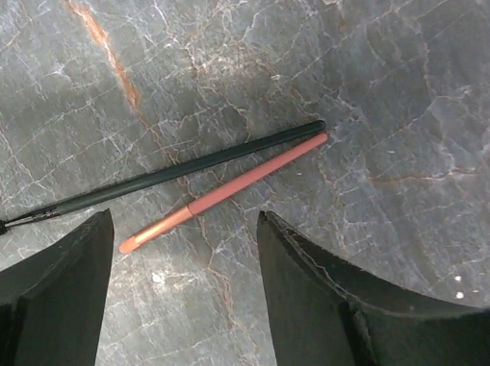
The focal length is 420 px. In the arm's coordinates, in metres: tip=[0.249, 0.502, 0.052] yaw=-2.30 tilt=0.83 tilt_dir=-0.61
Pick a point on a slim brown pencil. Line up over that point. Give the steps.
Slim brown pencil: at (215, 197)
Going straight down, the gripper lands at: (195, 204)
Offset right in the picture ≈ 0.009 m
Offset up in the picture ≈ 0.003 m
Picture right, in the arm's axes = (cos(yaw), sin(yaw)) = (cos(-2.30), sin(-2.30)) = (-0.666, -0.746)
Picture up, in the arm's axes = (-sin(yaw), cos(yaw)) = (0.746, -0.666)
Move = offset right · picture right + offset up · picture up = 0.009 · (-0.666, -0.746) + 0.003 · (0.746, -0.666) = (-0.004, -0.009) m
Target = tip + move = (0.249, 0.502) + (-0.004, -0.009) = (0.245, 0.493) m
Length of the move = √((-0.004)² + (-0.009)²) = 0.010 m
Already lined up (within 0.02 m)? 0.010 < 0.02, so yes
